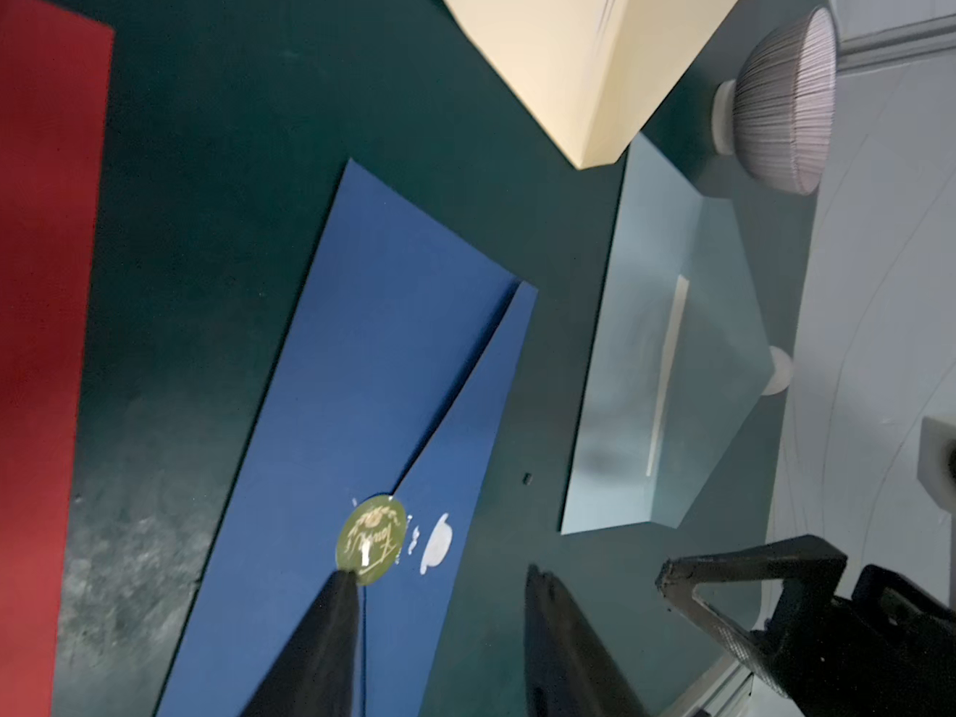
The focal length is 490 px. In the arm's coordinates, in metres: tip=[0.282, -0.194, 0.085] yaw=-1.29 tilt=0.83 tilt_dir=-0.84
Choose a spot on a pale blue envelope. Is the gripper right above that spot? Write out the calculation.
Pale blue envelope: pixel (662, 355)
Spot straight below the gripper: (275, 475)
Offset right in the image ≈ 0.269 m
Offset up in the image ≈ -0.004 m
Image right, in the arm's axes = (cos(yaw), sin(yaw)) = (cos(-1.29), sin(-1.29)) = (0.277, -0.961)
Image up, in the arm's axes = (-sin(yaw), cos(yaw)) = (0.961, 0.277)
Move = offset right * image right + offset up * image up = 0.269 * (0.277, -0.961) + (-0.004) * (0.961, 0.277) = (0.071, -0.260) m
New position = tip + move = (0.282, -0.194) + (0.071, -0.260) = (0.353, -0.454) m
Length of the move = sqrt(0.071^2 + (-0.260)^2) = 0.270 m
Lined up (within 0.02 m)? 0.270 >= 0.02, so no
